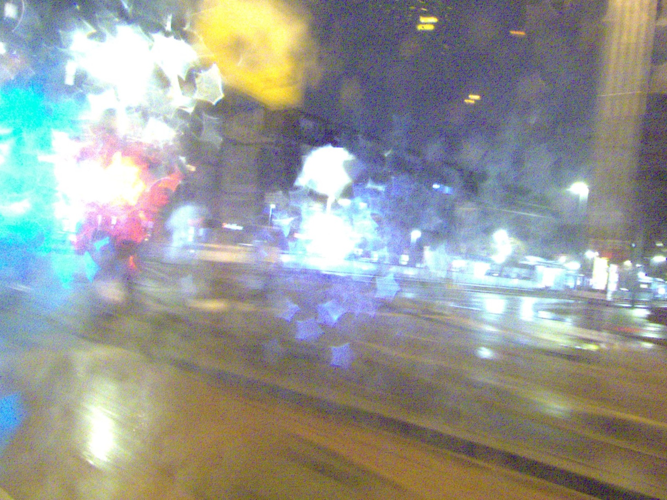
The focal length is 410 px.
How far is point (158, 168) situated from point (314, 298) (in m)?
39.7

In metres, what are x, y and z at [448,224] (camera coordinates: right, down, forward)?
(19.61, -4.11, 69.94)

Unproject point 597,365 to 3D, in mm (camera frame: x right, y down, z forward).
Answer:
(4382, 1845, 6757)

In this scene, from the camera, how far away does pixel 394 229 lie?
58381 mm

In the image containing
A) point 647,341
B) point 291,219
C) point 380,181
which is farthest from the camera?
point 380,181

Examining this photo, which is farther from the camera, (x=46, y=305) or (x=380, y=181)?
(x=380, y=181)

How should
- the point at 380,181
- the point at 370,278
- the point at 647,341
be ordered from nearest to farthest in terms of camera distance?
the point at 647,341 → the point at 370,278 → the point at 380,181

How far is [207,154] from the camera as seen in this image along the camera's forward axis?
4575cm

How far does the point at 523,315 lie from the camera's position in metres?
16.6

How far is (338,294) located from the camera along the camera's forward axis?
468 centimetres

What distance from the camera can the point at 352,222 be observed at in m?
57.7

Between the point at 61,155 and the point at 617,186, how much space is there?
39658mm

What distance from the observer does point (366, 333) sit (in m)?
6.68

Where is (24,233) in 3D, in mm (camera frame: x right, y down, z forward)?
(-6071, -305, 8145)

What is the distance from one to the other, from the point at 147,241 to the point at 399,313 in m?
7.04

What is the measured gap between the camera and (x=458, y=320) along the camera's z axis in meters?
11.6

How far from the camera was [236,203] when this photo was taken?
561 centimetres

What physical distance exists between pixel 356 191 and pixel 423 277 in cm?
3003

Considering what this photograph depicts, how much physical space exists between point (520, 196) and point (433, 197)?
73.2ft

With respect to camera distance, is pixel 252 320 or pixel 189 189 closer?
pixel 252 320

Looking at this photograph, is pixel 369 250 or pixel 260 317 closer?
pixel 260 317

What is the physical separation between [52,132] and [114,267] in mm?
35539

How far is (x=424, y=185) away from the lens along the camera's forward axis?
66204 millimetres
